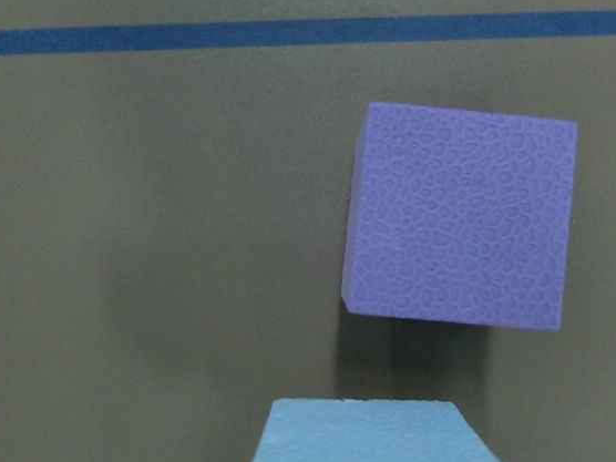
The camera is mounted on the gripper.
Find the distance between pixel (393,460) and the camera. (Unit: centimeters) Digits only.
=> 11.5
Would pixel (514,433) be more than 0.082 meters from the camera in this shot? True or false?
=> True
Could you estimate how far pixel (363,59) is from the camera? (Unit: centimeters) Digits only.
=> 20.6
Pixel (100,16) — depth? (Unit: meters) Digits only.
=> 0.208
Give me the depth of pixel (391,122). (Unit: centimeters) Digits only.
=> 14.5
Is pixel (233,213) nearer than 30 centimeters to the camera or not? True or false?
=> True
